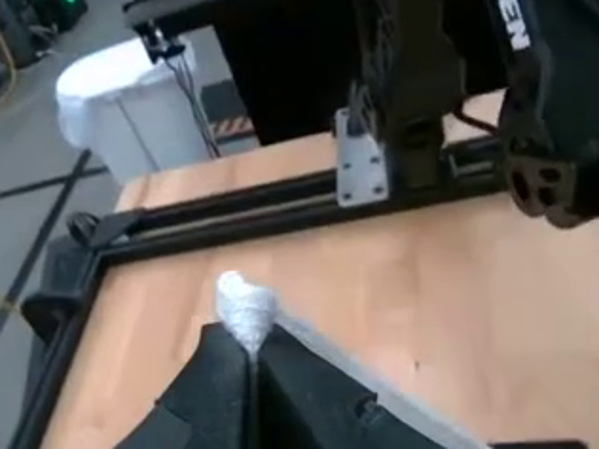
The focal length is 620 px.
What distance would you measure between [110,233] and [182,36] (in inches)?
18.68

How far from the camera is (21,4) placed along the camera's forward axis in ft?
15.803

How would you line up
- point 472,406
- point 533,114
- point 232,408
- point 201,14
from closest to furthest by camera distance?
point 232,408 < point 533,114 < point 472,406 < point 201,14

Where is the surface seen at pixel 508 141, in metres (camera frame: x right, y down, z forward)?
(0.105, -0.042, 0.340)

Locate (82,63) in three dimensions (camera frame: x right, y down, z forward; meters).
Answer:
(-0.808, -0.603, 2.219)

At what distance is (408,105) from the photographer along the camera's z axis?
21.74 inches

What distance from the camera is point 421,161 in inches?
24.20

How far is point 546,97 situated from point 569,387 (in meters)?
0.235

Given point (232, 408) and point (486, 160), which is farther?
point (486, 160)

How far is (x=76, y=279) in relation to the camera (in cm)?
67.1

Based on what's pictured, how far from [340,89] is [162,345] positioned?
2.297ft

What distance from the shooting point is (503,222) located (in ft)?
1.958

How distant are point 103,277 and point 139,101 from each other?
1388 millimetres

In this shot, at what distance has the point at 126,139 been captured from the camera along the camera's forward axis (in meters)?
2.068

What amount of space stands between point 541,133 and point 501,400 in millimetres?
223

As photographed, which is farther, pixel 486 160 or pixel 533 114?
pixel 486 160

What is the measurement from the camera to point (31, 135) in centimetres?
355.4

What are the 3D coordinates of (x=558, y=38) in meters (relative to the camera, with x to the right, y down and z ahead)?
(0.117, -0.085, 0.310)

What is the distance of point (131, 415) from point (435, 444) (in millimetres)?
513

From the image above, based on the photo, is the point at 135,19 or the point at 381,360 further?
the point at 135,19

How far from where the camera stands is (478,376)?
47.8 centimetres

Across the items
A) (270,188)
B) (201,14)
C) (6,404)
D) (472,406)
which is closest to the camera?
(472,406)

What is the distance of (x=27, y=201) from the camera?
2910mm
